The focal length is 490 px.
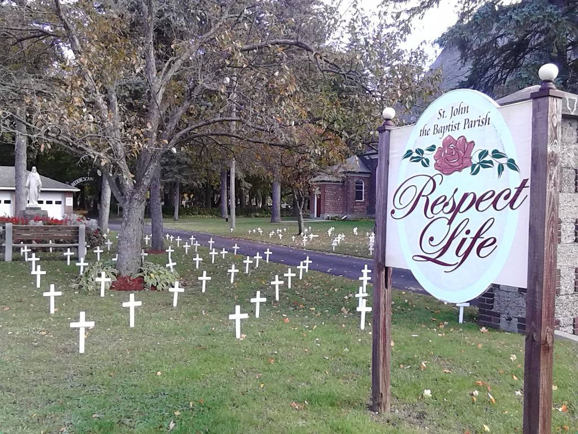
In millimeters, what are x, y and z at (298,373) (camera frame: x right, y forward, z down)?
(102, 5422, 1721)

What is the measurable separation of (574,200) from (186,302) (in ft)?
22.1

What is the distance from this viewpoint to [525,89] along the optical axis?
7215mm

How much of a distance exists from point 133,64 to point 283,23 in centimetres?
382

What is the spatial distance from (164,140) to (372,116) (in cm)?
418

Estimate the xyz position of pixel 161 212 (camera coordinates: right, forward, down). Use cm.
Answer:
(-467, 1803, -15)

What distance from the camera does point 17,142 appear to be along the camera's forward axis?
19.7m

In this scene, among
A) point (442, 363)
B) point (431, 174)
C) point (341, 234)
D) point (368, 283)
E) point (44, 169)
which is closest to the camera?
point (431, 174)

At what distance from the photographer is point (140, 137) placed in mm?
10602

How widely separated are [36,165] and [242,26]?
4680 cm

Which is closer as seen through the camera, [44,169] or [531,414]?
[531,414]

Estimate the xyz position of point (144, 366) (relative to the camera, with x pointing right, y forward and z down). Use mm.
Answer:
(-1641, 5594, 1692)

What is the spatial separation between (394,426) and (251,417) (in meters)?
1.23

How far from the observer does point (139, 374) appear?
5.36 meters

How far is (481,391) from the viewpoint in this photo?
501cm

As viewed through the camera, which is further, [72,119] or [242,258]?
[242,258]

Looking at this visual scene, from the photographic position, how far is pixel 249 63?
10023mm

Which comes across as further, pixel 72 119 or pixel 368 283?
pixel 368 283

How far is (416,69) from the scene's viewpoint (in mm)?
10258

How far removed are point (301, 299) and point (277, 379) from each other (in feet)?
15.0

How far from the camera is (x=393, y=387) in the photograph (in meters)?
5.12

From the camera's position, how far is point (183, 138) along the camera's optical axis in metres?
11.9

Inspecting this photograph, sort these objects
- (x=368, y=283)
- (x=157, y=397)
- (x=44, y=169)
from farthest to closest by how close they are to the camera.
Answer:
1. (x=44, y=169)
2. (x=368, y=283)
3. (x=157, y=397)
